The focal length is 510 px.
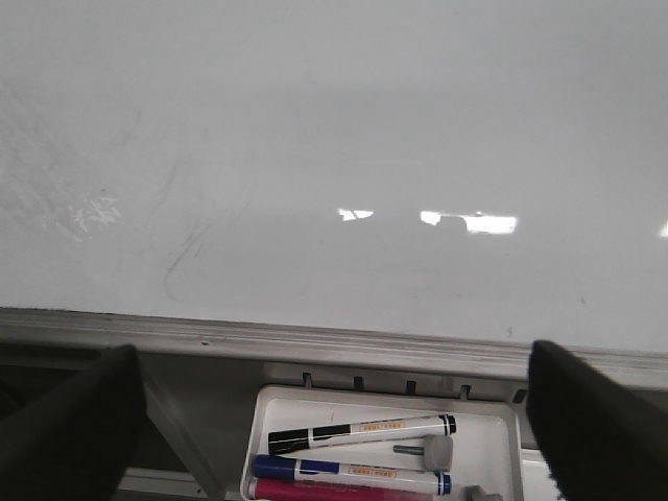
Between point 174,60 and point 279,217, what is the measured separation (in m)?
0.10

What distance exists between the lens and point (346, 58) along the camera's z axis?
249 mm

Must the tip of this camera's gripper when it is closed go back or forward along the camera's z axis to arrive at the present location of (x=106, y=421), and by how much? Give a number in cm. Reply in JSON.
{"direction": "back", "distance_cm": 2.2}

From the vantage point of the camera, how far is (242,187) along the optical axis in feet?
0.88

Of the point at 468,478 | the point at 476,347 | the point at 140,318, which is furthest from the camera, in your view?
the point at 468,478

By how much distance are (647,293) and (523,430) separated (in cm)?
21.2

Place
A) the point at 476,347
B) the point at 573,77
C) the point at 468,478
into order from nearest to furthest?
the point at 573,77 → the point at 476,347 → the point at 468,478

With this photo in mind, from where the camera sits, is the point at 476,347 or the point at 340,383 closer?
the point at 476,347

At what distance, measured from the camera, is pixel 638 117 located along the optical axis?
23.5 cm

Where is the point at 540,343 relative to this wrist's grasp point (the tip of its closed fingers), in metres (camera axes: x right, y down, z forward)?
(0.044, -0.009, -0.004)

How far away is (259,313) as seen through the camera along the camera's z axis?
27.7cm

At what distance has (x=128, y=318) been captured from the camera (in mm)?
287

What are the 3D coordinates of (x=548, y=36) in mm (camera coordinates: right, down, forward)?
(95, -92, 234)

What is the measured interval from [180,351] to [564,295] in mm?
203

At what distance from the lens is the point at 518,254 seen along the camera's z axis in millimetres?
254

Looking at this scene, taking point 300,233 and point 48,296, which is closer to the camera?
point 300,233

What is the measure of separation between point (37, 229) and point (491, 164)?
0.25 metres

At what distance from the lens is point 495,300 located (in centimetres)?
25.9

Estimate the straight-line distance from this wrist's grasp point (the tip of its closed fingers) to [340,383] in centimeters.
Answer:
29.4

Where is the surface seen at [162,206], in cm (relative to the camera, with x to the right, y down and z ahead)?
(-9.4, -1.8, 27.5)

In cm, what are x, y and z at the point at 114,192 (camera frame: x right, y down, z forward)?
(-12.1, -2.5, 27.8)

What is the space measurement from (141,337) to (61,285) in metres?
0.06

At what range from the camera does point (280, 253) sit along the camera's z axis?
0.27m

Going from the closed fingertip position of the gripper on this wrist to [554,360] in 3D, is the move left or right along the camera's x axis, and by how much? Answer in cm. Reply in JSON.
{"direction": "right", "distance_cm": 4.3}

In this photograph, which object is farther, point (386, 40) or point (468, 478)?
point (468, 478)

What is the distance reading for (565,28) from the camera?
0.23 m

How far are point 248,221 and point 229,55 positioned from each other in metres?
0.08
